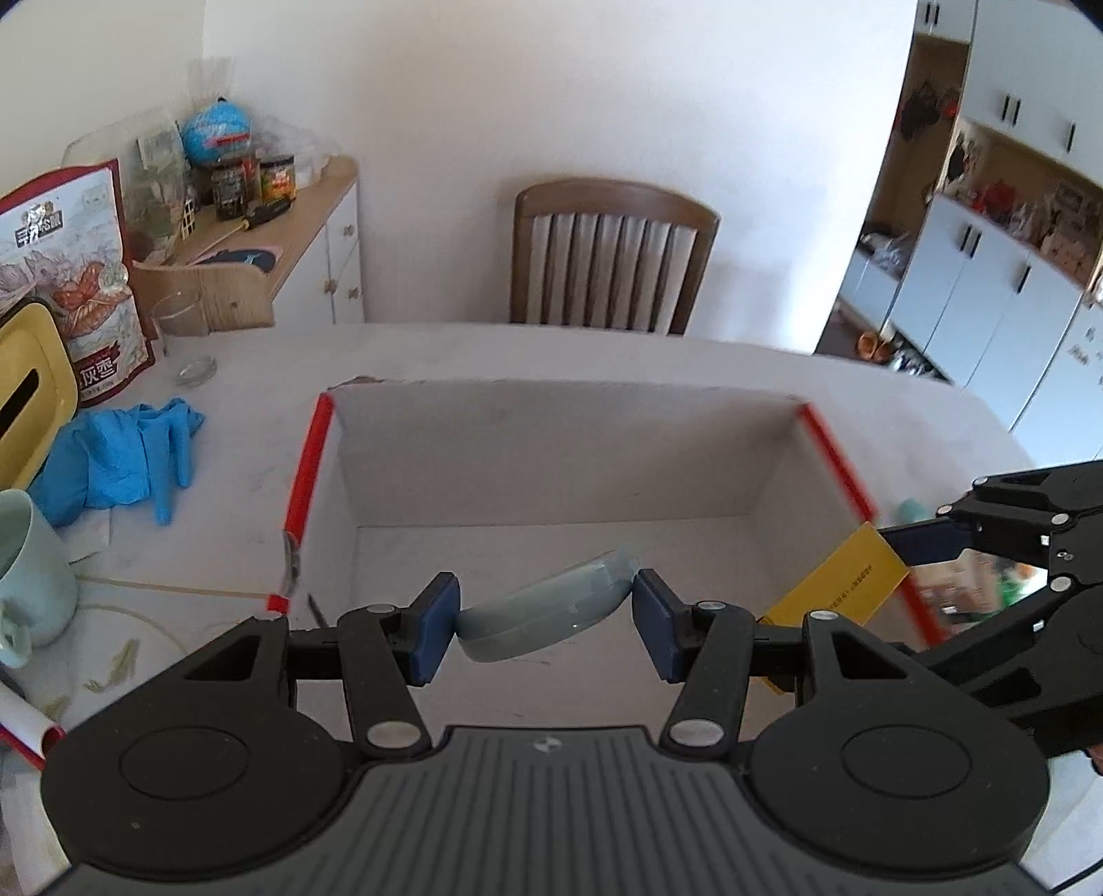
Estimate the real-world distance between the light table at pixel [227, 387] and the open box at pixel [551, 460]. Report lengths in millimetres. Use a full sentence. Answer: The direct distance between the light table at pixel [227, 387] and the open box at pixel [551, 460] works out to 325 millimetres.
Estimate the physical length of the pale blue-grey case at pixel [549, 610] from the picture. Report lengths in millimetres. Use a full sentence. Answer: Tip to tip, the pale blue-grey case at pixel [549, 610] measures about 49 millimetres.
